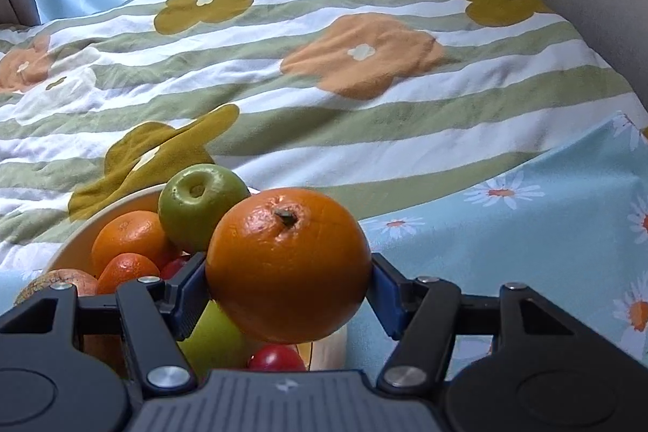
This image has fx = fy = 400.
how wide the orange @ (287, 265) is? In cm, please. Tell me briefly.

The orange @ (287, 265): about 5.0 centimeters.

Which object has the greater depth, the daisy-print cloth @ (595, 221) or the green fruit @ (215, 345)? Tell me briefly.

My answer is the daisy-print cloth.

